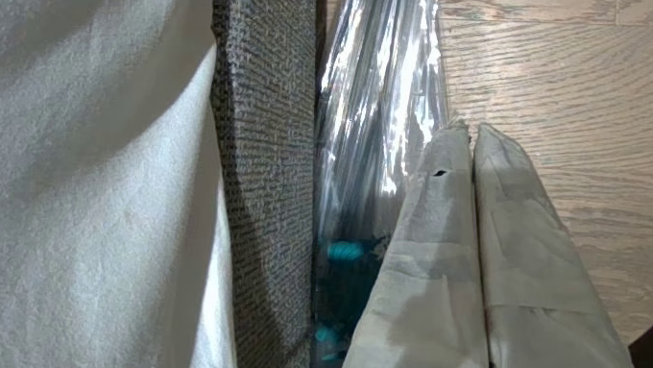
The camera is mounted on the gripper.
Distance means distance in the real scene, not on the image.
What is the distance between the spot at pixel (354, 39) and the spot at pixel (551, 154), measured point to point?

20.4 centimeters

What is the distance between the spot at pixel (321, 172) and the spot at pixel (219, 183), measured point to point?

26.8 centimeters

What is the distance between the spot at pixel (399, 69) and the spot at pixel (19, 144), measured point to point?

42.9 centimeters

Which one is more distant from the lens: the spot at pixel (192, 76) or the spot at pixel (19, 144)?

The spot at pixel (192, 76)

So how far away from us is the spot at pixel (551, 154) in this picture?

54.8 centimeters

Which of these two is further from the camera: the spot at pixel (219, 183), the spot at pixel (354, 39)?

The spot at pixel (354, 39)

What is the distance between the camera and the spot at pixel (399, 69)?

53.6 centimeters

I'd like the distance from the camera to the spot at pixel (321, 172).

51.4 centimeters

